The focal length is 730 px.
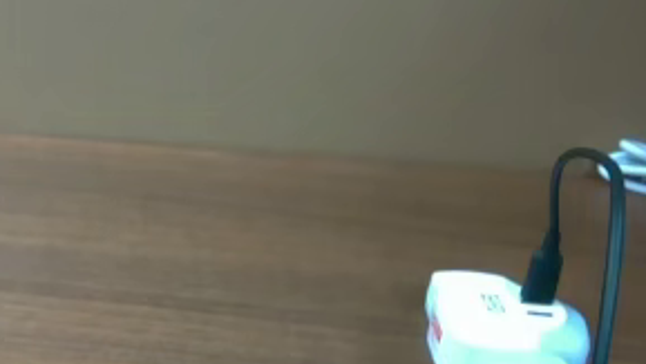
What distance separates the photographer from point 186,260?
0.473 meters

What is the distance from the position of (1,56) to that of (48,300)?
276 mm

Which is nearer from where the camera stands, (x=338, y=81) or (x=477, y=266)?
(x=477, y=266)

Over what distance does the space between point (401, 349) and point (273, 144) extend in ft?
0.900

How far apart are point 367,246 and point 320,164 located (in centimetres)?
13.5

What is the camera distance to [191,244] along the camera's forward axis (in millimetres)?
491

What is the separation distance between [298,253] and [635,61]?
34.4cm

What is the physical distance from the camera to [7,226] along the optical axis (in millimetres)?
479

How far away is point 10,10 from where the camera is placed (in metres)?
0.573

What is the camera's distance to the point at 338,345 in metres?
0.417

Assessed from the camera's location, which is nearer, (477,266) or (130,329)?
(130,329)

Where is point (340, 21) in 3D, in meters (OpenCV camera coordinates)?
(0.013, -0.133, 0.605)

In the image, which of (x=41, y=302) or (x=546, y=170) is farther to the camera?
(x=546, y=170)

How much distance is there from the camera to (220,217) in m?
0.528

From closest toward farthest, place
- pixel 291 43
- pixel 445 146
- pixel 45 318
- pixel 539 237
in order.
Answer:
pixel 45 318
pixel 539 237
pixel 291 43
pixel 445 146

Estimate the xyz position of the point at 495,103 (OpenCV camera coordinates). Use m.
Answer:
(0.145, -0.067, 0.651)

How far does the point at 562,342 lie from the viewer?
36.0cm

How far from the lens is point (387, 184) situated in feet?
2.014

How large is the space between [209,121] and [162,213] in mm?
135

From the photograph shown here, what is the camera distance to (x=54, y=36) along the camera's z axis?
0.587 metres

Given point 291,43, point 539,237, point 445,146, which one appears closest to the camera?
point 539,237

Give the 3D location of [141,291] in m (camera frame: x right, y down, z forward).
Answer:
(-0.111, 0.067, 0.435)

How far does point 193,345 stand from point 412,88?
0.329m
